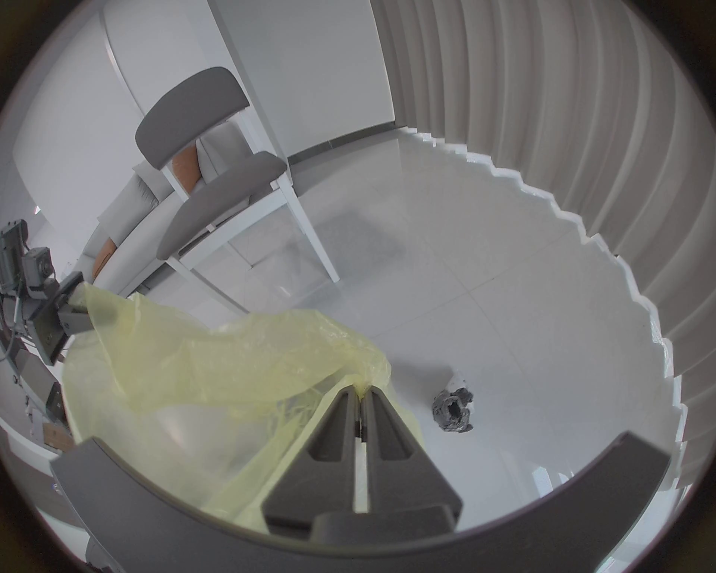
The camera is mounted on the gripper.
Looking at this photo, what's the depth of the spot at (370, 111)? 140.2 cm
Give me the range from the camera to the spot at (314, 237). 54.2 cm
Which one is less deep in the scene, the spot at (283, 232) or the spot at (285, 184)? The spot at (285, 184)
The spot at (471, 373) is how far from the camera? 43.9 cm
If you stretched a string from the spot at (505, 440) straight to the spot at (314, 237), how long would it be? 74.8 cm
